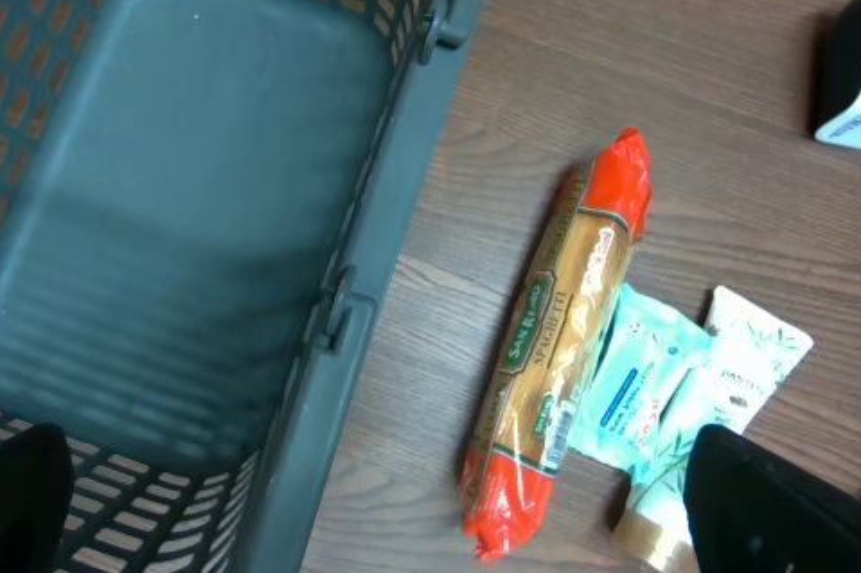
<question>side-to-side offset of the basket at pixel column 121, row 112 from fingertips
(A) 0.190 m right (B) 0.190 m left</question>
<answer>(B) 0.190 m left</answer>
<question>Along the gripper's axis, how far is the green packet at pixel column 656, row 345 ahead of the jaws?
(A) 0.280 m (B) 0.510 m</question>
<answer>(A) 0.280 m</answer>
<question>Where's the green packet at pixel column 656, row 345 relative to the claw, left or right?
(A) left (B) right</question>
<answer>(B) right</answer>
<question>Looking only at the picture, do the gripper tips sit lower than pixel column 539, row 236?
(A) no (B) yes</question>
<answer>(B) yes</answer>
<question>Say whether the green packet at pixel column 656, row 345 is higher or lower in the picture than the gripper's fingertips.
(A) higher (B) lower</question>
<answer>(A) higher</answer>
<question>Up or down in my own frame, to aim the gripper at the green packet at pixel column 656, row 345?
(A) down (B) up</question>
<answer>(A) down</answer>
